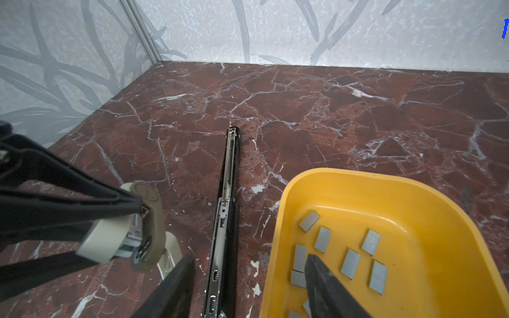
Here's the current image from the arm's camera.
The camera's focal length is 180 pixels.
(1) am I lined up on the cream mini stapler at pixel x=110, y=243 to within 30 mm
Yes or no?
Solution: no
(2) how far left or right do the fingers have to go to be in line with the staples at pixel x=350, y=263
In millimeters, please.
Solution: right: 115 mm
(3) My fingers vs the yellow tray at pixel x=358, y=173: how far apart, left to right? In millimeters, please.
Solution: right: 125 mm
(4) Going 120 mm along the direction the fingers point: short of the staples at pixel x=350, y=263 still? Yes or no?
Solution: no
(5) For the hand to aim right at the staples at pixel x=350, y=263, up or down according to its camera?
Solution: down
